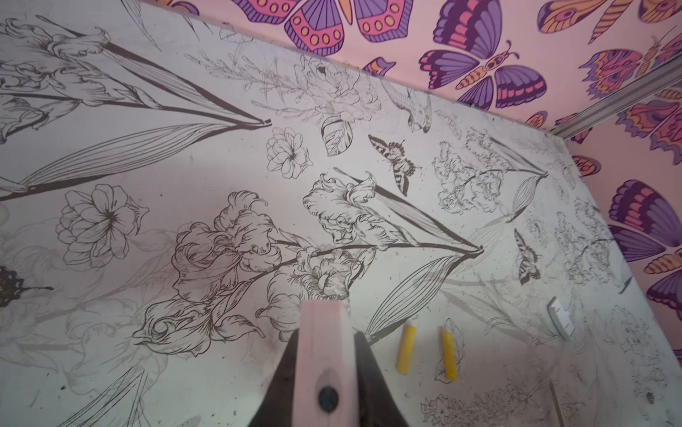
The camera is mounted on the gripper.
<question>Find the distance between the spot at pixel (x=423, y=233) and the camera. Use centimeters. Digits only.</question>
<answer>32.1</answer>
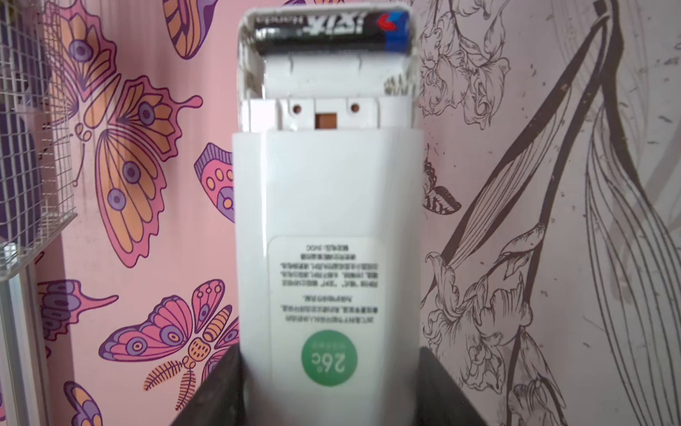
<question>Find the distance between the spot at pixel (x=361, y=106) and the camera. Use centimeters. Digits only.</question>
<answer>7.8</answer>
